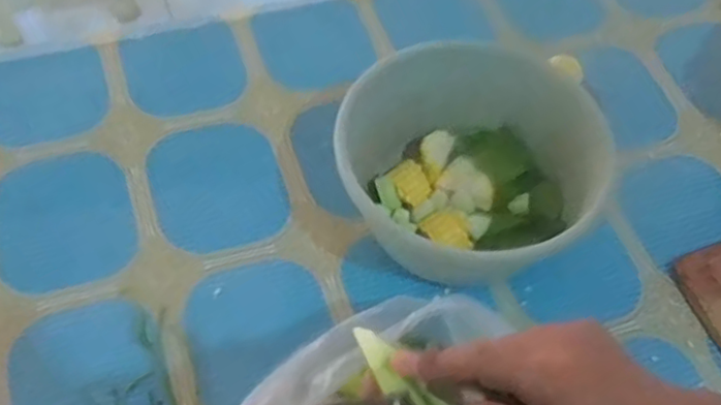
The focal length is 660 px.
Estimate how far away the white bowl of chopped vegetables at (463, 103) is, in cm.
64.5
